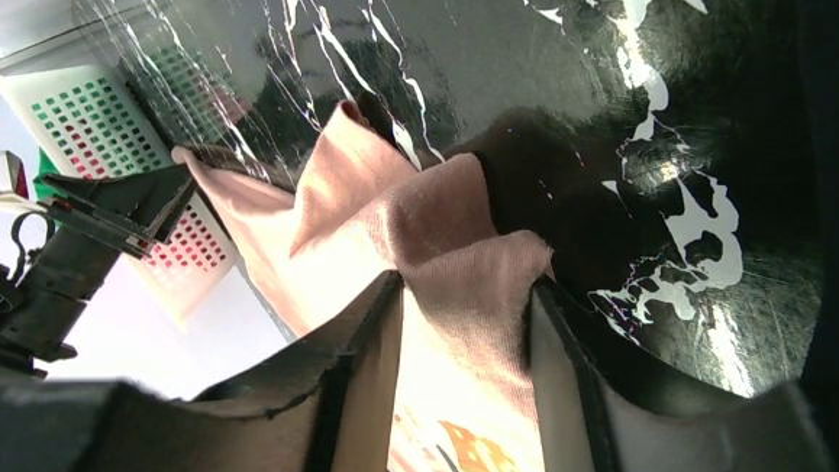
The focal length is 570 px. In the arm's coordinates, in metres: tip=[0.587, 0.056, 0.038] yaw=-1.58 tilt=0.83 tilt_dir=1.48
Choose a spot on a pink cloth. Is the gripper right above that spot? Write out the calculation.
Pink cloth: at (365, 215)
Where the gripper would land: (462, 277)
Gap right in the image: about -0.035 m
Gap up in the image: about 0.001 m
Image right, in the arm's axes = (cos(yaw), sin(yaw)) = (cos(-1.58), sin(-1.58)) = (-0.009, -1.000)
Image up, in the arm's axes = (-sin(yaw), cos(yaw)) = (1.000, -0.009)
Move = gap right * image right + gap up * image up = -0.035 * (-0.009, -1.000) + 0.001 * (1.000, -0.009) = (0.001, 0.035) m
New position = tip + move = (0.587, 0.056) + (0.001, 0.035) = (0.588, 0.091) m
Length of the move = sqrt(0.001^2 + 0.035^2) = 0.035 m
Lined up (within 0.02 m)? 0.035 >= 0.02, so no
